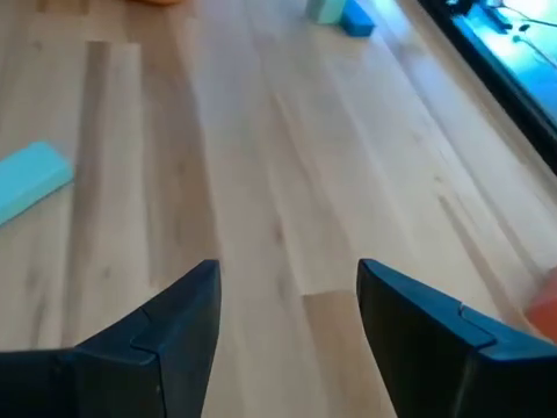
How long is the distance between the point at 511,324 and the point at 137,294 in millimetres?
237

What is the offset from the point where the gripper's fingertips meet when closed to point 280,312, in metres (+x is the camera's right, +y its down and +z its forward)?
(-0.004, 0.041, 0.109)

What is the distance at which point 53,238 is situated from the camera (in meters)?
0.210

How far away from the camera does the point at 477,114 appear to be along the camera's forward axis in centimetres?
39.1

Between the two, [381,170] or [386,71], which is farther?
[386,71]

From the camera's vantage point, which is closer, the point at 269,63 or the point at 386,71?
the point at 269,63

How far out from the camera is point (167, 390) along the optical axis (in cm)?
6.2

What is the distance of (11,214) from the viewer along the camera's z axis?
20.7 centimetres

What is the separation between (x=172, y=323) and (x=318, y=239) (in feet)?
0.635

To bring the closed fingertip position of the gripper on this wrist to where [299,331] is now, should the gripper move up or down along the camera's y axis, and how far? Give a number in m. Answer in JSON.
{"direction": "down", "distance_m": 0.051}

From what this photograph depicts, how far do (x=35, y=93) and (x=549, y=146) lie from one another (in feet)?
1.473

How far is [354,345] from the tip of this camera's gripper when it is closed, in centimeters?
13.0

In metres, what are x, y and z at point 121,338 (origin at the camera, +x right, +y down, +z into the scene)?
(-0.026, 0.022, 0.061)

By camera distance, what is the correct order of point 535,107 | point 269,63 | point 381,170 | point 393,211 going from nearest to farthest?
point 393,211
point 381,170
point 269,63
point 535,107

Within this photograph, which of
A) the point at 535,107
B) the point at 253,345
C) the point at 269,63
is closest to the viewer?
the point at 253,345

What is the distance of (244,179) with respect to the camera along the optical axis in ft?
0.884

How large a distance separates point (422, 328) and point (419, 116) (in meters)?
0.330

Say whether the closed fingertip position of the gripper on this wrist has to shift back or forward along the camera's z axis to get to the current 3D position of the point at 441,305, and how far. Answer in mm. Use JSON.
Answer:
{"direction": "back", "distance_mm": 33}

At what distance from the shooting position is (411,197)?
299 mm

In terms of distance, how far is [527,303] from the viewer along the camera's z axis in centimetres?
26.7

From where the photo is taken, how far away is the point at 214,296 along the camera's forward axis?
0.305 ft

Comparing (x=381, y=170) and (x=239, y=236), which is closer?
(x=239, y=236)

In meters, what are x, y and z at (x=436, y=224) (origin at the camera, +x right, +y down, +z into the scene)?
(0.118, 0.012, 0.289)

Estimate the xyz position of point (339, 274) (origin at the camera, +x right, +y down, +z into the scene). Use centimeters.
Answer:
(3.9, 4.2, 24.3)

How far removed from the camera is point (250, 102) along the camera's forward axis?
1.046 ft

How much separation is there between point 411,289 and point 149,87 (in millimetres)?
279

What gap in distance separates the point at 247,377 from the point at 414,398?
135 millimetres
